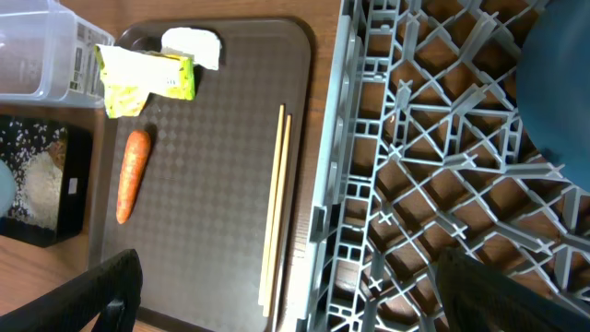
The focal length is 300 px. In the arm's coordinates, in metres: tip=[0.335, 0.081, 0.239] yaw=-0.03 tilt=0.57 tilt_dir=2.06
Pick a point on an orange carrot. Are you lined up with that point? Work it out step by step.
Orange carrot: at (138, 141)
Where the gripper would land: (361, 210)
Offset right in the picture ≈ -0.286 m
Offset up in the picture ≈ 0.083 m
Picture right, in the arm's axes = (cos(yaw), sin(yaw)) = (cos(-0.03), sin(-0.03)) = (1.000, -0.030)
Picture up, in the arm's axes = (-sin(yaw), cos(yaw)) = (0.030, 1.000)
Move = offset right × picture right + offset up × picture up = -0.286 × (1.000, -0.030) + 0.083 × (0.030, 1.000) = (-0.284, 0.092) m
New position = tip + move = (0.335, 0.081) + (-0.284, 0.092) = (0.051, 0.173) m
Distance to move = √((-0.284)² + 0.092²) = 0.299 m
Lined up (within 0.02 m)? 0.299 ≥ 0.02, so no
